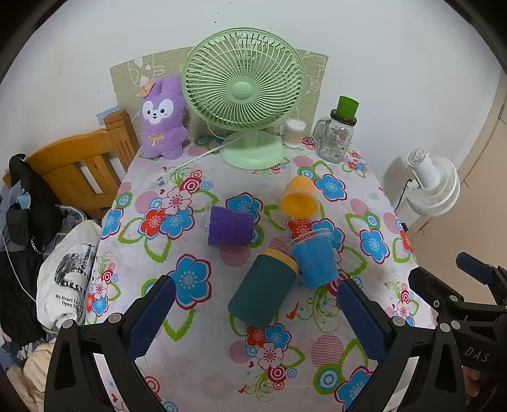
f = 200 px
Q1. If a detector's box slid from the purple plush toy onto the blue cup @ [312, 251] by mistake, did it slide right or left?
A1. right

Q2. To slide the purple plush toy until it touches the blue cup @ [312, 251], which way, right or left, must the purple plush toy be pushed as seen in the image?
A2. right

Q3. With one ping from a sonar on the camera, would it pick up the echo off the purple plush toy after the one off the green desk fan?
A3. yes

